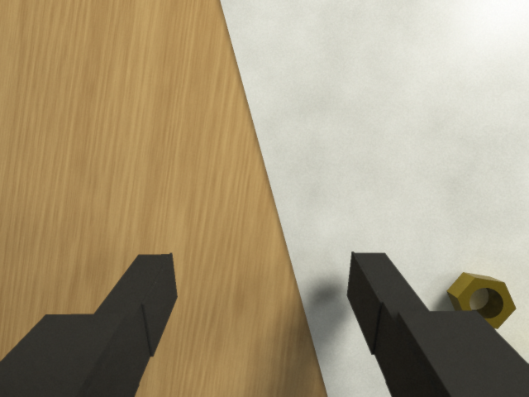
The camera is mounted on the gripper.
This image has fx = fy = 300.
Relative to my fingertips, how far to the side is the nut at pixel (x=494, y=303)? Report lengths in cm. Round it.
10cm to the right
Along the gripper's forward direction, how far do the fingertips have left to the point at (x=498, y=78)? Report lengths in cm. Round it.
Roughly 3cm
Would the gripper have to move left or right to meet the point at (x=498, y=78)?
Right
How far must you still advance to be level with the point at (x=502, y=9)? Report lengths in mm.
Roughly 45mm
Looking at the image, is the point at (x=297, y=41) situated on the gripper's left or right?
Right
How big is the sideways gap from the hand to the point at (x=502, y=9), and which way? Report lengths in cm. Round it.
11cm to the right
